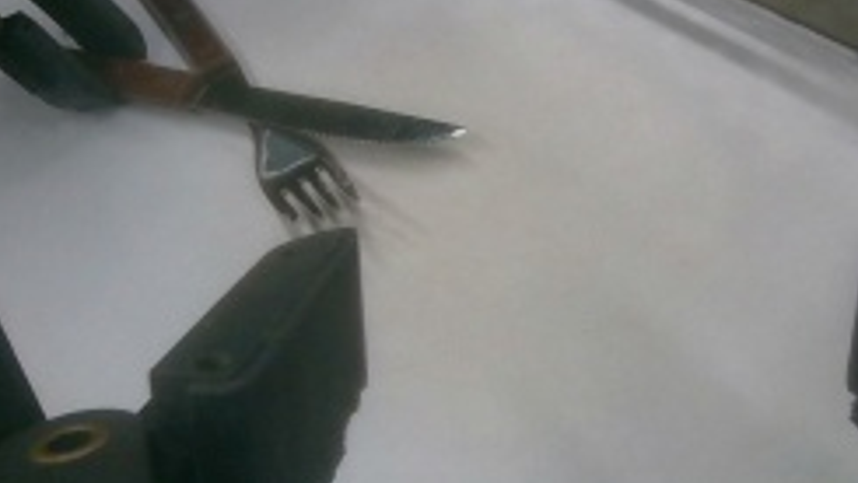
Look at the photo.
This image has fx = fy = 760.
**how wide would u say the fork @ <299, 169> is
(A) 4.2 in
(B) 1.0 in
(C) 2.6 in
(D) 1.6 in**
B

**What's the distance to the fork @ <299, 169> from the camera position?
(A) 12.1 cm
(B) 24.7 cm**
B

